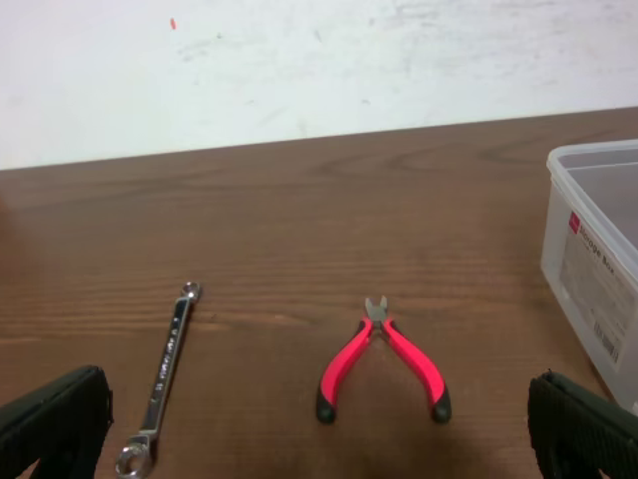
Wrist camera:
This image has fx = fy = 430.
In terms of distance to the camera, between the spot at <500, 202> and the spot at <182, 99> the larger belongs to the spot at <182, 99>.
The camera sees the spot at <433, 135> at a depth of 569 mm.
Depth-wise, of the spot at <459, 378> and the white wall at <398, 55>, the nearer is the spot at <459, 378>.
